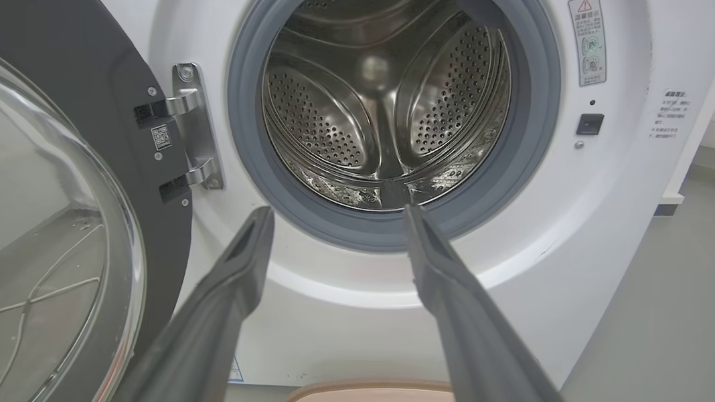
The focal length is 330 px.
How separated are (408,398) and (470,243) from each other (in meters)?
0.23

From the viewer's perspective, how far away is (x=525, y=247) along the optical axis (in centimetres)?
41.7

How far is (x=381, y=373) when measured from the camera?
0.54 metres

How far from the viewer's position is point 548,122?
0.34 m

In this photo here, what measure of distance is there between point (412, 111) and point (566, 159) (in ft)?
1.35

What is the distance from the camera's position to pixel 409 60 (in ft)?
2.22

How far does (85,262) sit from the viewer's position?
250 mm

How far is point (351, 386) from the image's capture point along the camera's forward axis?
449mm

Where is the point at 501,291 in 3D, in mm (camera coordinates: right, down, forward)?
(186, 118, 436)

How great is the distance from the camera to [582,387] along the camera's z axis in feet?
1.93

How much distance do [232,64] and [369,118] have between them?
44.0 centimetres

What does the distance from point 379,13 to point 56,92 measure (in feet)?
1.83

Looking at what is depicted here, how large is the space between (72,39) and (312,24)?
1.583 ft

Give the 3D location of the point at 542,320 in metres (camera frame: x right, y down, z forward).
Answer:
(0.255, 0.166, 0.465)

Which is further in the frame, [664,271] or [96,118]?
[664,271]

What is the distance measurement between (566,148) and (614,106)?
5.7 cm

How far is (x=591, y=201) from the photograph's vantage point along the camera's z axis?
1.216ft

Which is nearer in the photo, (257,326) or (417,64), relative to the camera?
(257,326)

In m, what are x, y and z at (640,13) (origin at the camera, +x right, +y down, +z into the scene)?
(0.244, -0.162, 0.278)

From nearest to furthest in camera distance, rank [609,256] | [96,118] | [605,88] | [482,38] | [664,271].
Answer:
[96,118], [605,88], [609,256], [482,38], [664,271]

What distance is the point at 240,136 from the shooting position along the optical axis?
0.36 meters

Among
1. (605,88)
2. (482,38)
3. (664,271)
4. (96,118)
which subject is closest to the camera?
(96,118)

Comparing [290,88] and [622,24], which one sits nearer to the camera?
[622,24]
